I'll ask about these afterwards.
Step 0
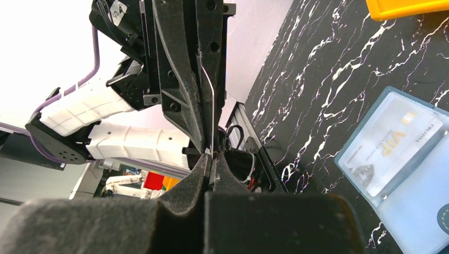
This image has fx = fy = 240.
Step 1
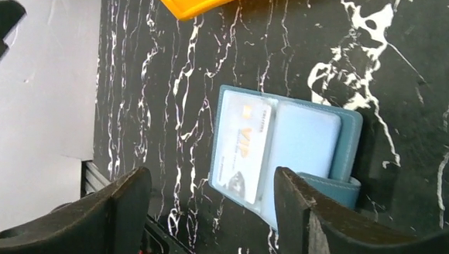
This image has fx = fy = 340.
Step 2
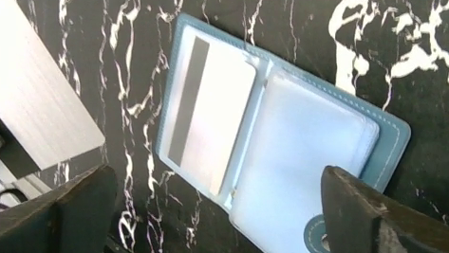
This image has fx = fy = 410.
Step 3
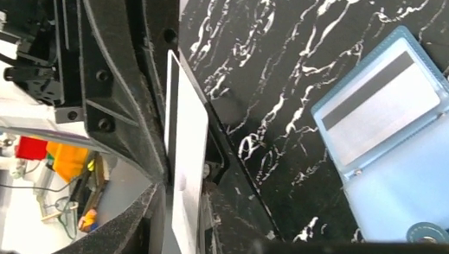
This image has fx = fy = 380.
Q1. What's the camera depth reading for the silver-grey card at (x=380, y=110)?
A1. 28.8 centimetres.

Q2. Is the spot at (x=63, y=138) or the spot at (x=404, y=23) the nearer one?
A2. The spot at (x=404, y=23).

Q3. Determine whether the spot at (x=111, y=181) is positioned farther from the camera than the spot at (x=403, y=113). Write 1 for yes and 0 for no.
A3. 1

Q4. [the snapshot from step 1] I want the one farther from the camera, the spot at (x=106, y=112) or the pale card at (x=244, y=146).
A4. The spot at (x=106, y=112).

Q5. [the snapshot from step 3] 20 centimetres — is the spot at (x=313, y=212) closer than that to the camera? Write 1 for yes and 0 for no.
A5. 0

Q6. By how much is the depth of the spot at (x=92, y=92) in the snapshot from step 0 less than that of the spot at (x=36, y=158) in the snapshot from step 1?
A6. 35.0 centimetres.

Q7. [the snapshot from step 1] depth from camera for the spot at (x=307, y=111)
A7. 23.3 centimetres.

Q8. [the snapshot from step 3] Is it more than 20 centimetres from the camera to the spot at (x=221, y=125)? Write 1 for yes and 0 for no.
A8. 1

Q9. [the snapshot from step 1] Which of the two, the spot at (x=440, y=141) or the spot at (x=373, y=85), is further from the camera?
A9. The spot at (x=373, y=85).

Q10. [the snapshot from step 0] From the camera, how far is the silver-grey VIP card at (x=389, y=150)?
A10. 22.4 centimetres.

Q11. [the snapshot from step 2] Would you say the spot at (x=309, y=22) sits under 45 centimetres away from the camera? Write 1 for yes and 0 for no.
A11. 1

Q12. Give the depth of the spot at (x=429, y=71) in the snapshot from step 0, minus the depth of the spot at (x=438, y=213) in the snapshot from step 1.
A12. 4.8 centimetres.

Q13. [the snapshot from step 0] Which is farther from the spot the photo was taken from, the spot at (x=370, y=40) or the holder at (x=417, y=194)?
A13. The spot at (x=370, y=40).

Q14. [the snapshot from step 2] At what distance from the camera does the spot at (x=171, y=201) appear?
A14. 30.9 centimetres.

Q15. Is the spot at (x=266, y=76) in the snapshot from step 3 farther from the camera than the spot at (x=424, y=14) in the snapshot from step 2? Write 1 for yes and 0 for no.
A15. 1

